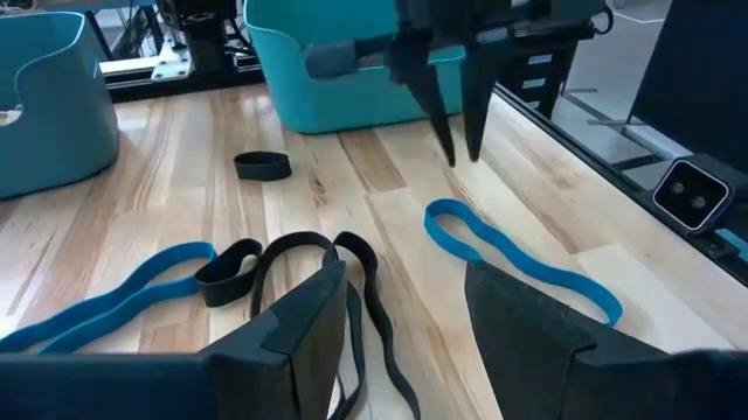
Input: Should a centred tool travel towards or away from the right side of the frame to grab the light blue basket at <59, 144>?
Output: away from
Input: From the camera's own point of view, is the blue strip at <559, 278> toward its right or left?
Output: right
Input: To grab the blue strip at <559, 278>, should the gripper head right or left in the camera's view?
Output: right
